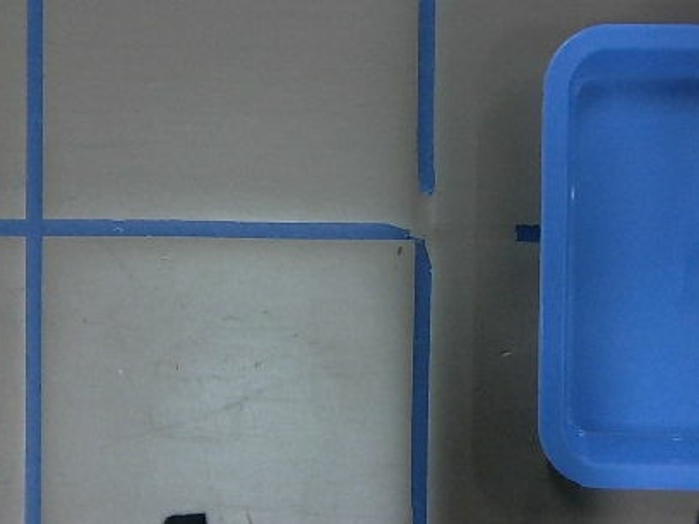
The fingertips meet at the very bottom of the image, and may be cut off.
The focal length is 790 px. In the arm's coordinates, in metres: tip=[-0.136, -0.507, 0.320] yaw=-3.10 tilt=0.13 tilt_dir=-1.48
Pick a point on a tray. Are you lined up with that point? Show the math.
Tray: at (686, 379)
Spot straight below the gripper: (424, 336)
Error right in the picture ≈ 0.159 m
Error up in the picture ≈ -0.029 m
Picture right, in the arm's axes = (cos(yaw), sin(yaw)) = (cos(-3.10), sin(-3.10)) = (-0.999, -0.042)
Picture up, in the arm's axes = (-sin(yaw), cos(yaw)) = (0.042, -0.999)
Move = error right × picture right + error up × picture up = 0.159 × (-0.999, -0.042) + (-0.029) × (0.042, -0.999) = (-0.160, 0.022) m
Target = tip + move = (-0.136, -0.507) + (-0.160, 0.022) = (-0.296, -0.485) m
Length of the move = √((-0.160)² + 0.022²) = 0.162 m
Lined up (within 0.02 m)? 0.162 ≥ 0.02, so no
